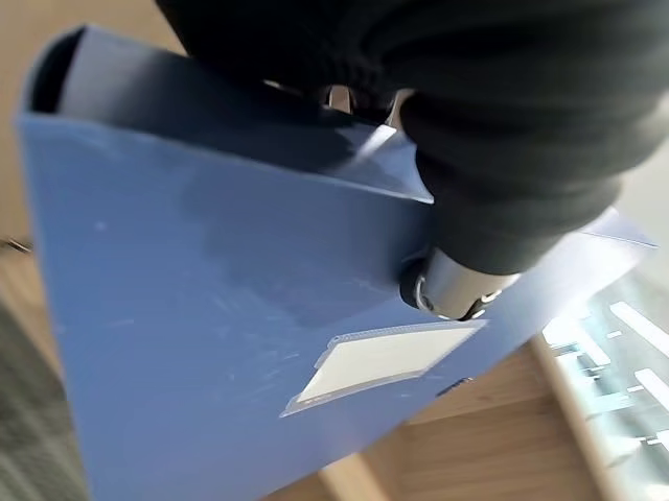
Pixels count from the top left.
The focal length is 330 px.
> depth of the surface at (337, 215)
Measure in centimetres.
8.9 centimetres
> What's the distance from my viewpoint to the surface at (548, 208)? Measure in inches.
2.7 inches
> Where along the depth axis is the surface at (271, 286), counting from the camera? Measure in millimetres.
103 millimetres
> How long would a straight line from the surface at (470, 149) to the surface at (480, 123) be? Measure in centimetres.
0.5 centimetres
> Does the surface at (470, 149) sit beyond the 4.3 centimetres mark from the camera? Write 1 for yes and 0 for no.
1
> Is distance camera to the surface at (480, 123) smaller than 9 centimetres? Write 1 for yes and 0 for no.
1
